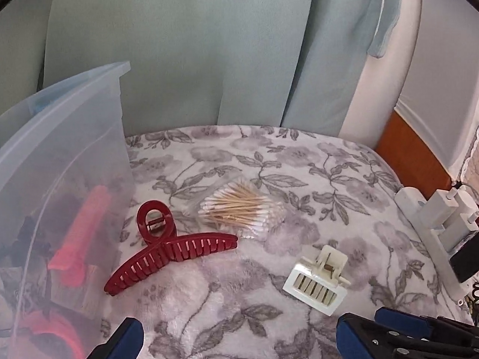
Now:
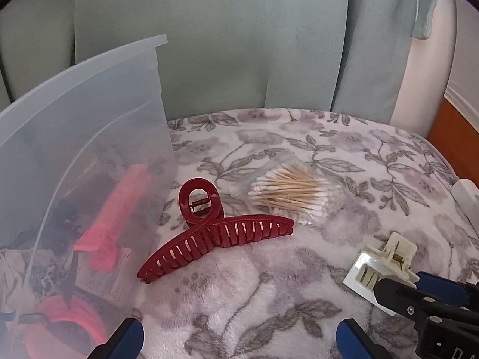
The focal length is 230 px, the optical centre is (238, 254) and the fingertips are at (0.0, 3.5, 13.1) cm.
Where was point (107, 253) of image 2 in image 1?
[76, 270]
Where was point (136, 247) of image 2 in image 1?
[101, 264]
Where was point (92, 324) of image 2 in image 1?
[69, 335]
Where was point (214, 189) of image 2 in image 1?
[168, 209]
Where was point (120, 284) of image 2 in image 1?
[89, 298]
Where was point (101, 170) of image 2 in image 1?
[66, 191]
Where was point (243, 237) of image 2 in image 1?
[193, 252]
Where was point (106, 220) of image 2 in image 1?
[75, 240]
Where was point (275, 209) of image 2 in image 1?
[221, 225]
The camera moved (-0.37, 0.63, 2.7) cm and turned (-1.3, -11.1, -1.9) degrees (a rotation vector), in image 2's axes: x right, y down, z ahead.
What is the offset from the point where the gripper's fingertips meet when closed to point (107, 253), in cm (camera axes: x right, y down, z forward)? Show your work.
In image 1: (76, 270)
Lens distortion: too large to triangulate
Estimated depth ≈ 13.5 cm
Right of the camera ≈ -8.7 cm
Down from the camera ≈ -0.1 cm
Offset = (right, down, depth) − fingertips = (-8.7, -0.1, 13.5) − (0.0, 3.5, 13.1) = (-8.7, -3.6, 0.4) cm
Between the fingers? no
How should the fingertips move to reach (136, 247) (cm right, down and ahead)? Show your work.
In image 1: (101, 264)
Lens distortion: too large to triangulate
Estimated depth ≈ 17.5 cm
Right of the camera ≈ -8.3 cm
Down from the camera ≈ -0.5 cm
Offset = (right, down, depth) − fingertips = (-8.3, -0.5, 17.5) − (0.0, 3.5, 13.1) = (-8.3, -4.0, 4.4) cm
Between the fingers? no
